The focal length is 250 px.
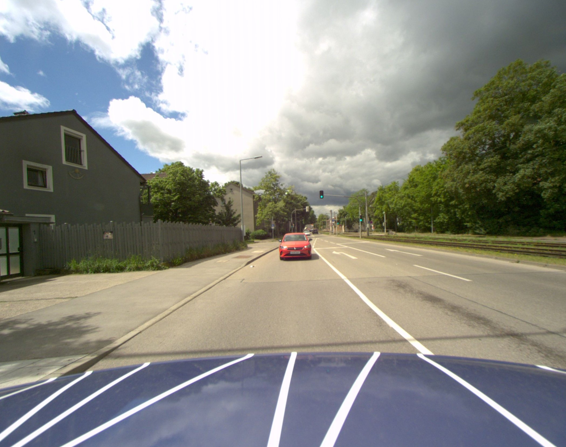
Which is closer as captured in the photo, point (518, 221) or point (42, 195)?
point (42, 195)

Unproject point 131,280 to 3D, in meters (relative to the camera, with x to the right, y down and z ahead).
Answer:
(-5.35, 2.03, 8.98)

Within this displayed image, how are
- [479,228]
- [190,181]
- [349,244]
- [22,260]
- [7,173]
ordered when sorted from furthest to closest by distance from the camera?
[190,181], [479,228], [349,244], [7,173], [22,260]

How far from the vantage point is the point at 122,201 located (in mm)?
18001

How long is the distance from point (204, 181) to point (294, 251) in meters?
30.2

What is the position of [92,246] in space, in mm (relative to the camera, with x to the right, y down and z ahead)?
(-7769, 952, 10491)

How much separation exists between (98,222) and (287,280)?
47.3 ft

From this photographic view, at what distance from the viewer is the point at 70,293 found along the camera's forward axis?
290 inches

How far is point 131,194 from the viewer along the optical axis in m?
18.9

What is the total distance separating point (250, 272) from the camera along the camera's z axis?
1005 cm

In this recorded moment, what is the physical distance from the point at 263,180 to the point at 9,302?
42.2 metres

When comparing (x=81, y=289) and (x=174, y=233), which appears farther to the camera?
(x=174, y=233)

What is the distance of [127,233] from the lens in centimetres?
1043

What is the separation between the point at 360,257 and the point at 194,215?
107ft

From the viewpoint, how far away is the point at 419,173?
153ft

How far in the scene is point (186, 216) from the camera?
3959 cm

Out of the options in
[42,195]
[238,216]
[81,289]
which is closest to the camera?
[81,289]

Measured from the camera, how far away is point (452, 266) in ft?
30.2

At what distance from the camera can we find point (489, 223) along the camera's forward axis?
27401mm

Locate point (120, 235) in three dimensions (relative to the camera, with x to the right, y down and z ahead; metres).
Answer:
(-6.61, 0.51, 10.41)

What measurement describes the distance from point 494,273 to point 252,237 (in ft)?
144

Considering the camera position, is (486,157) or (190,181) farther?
(190,181)

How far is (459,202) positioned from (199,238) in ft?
109
